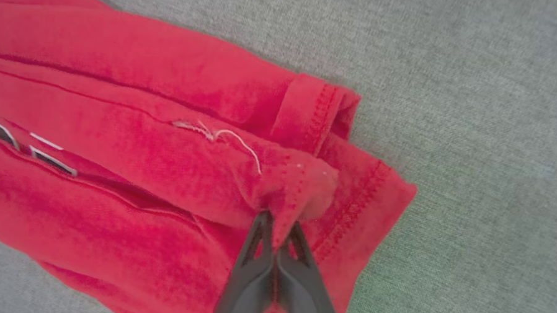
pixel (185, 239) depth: 12.8 cm
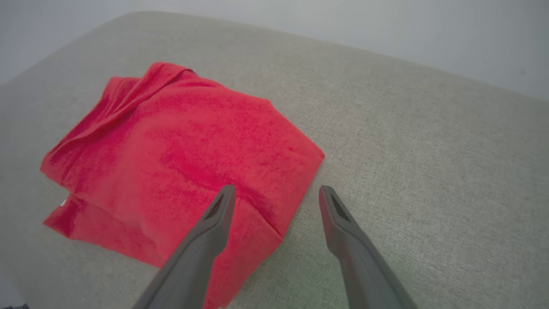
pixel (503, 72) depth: 33.5 cm
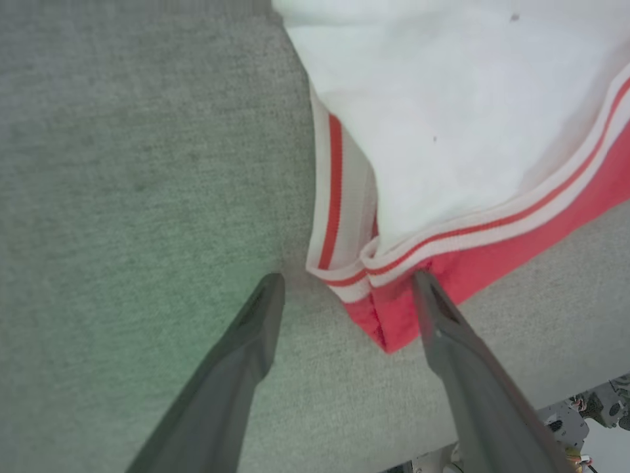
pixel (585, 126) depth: 10.5 cm
